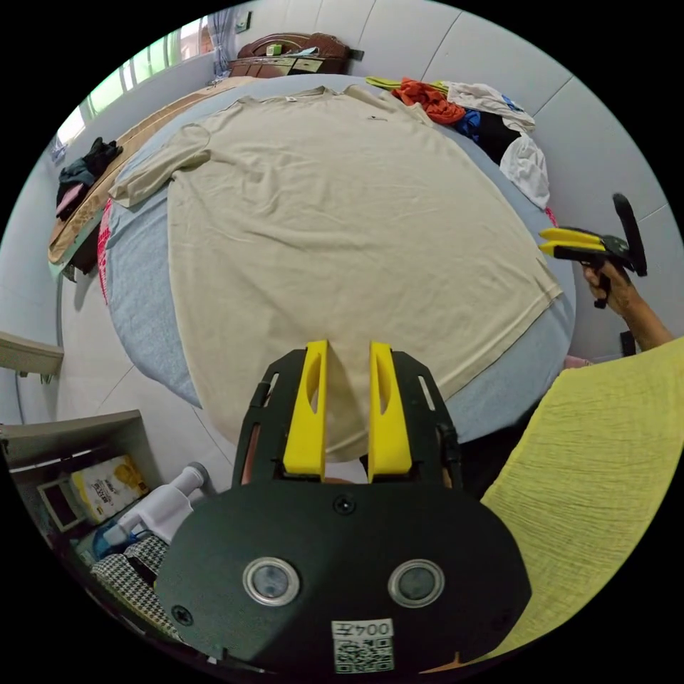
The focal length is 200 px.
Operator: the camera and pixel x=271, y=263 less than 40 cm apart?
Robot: Yep.
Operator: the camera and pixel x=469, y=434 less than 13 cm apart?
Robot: Nope.
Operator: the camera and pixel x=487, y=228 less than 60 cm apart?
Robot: Yep.
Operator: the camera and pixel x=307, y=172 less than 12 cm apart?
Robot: Nope.
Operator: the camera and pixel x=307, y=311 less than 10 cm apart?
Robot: Nope.
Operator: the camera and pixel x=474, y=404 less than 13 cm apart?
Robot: Nope.
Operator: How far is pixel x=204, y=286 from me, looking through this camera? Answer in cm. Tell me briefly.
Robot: It's 19.0 cm away.
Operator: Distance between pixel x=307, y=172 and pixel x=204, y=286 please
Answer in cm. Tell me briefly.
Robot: Somewhere around 22.7 cm.
